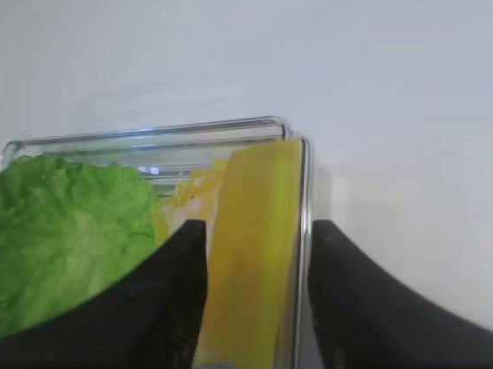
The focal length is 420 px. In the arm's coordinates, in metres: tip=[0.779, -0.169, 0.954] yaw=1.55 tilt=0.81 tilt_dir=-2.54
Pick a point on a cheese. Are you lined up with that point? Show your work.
Cheese: at (254, 256)
Spot straight below the gripper: (375, 262)
Gap right in the picture ≈ -0.027 m
Gap up in the picture ≈ 0.000 m
Picture right, in the arm's axes = (cos(yaw), sin(yaw)) = (cos(1.55), sin(1.55)) = (0.021, 1.000)
Picture up, in the arm's axes = (-sin(yaw), cos(yaw)) = (-1.000, 0.021)
Move = gap right × picture right + gap up × picture up = -0.027 × (0.021, 1.000) + 0.000 × (-1.000, 0.021) = (-0.001, -0.027) m
New position = tip + move = (0.779, -0.169) + (-0.001, -0.027) = (0.778, -0.196) m
Distance to move = √((-0.001)² + (-0.027)²) = 0.027 m
Lined up (within 0.02 m)? 0.027 ≥ 0.02, so no
